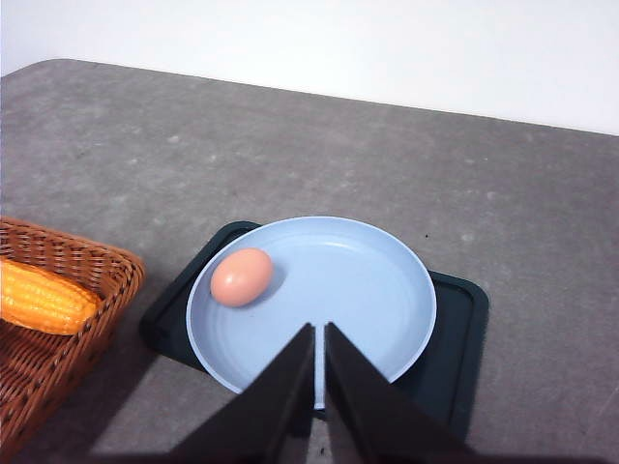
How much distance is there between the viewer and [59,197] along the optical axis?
0.520 metres

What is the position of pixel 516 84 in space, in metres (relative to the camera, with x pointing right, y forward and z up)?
(0.275, 0.608, 0.203)

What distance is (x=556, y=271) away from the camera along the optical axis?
41.5 cm

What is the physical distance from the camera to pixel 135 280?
0.334m

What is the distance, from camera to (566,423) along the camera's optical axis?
1.004ft

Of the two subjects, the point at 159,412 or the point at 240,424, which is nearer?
the point at 240,424

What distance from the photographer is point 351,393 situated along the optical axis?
82 millimetres

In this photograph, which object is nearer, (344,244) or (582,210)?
(344,244)

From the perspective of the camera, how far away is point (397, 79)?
2.172 ft

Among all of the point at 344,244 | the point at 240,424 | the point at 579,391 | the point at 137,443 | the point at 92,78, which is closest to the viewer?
the point at 240,424

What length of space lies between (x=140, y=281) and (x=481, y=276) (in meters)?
0.299

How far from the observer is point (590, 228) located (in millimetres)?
459

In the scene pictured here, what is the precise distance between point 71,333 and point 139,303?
6.9cm

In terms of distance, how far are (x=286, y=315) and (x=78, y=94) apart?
61.0cm

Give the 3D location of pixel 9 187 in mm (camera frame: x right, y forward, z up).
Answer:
(-379, 539, 54)

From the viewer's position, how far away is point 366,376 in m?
0.091

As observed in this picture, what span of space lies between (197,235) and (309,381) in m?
0.393

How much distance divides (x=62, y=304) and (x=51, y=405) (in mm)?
72

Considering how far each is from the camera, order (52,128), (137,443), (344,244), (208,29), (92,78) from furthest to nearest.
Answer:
1. (92,78)
2. (208,29)
3. (52,128)
4. (344,244)
5. (137,443)

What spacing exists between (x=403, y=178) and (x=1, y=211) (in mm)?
471

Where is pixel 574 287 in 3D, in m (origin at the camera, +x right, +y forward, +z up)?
(0.234, 0.400, -0.052)

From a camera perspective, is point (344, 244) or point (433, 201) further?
point (433, 201)

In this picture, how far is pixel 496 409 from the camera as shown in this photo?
315 mm
